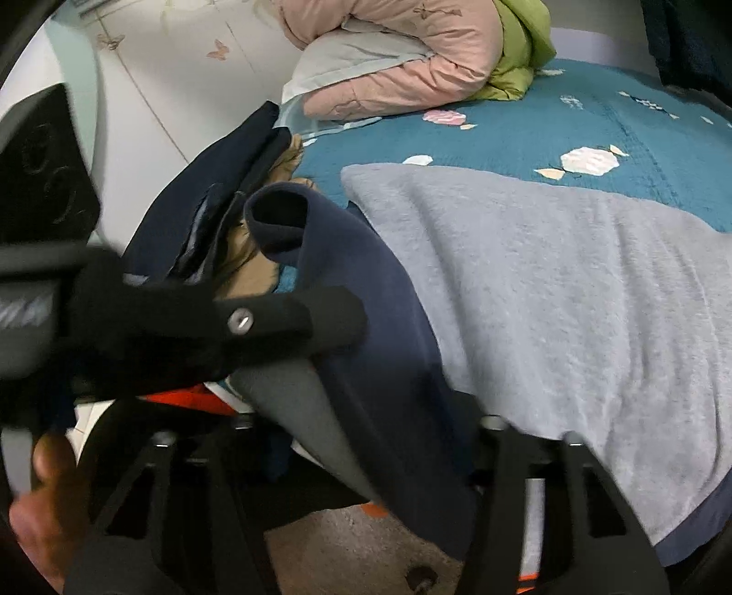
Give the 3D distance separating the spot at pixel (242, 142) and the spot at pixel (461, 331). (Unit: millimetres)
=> Approx. 296 millimetres.
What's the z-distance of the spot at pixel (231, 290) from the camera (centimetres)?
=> Approx. 25.5 centimetres.
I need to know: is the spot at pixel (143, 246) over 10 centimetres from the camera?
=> Yes.
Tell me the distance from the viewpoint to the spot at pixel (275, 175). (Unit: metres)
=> Approx. 0.316 metres.
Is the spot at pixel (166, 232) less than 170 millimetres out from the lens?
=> No.
